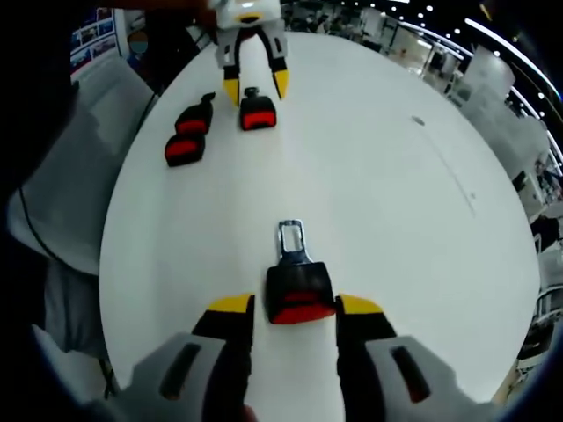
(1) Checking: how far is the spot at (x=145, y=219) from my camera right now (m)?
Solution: ~0.171 m.
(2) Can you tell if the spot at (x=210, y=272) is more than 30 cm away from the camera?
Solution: No.
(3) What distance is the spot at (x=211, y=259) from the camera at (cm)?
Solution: ~15.7 cm.
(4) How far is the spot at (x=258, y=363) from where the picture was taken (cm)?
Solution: ~11.7 cm.
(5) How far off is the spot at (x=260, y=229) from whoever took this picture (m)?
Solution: ~0.175 m.
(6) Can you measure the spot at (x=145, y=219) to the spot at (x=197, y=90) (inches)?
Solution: ~12.8 in.
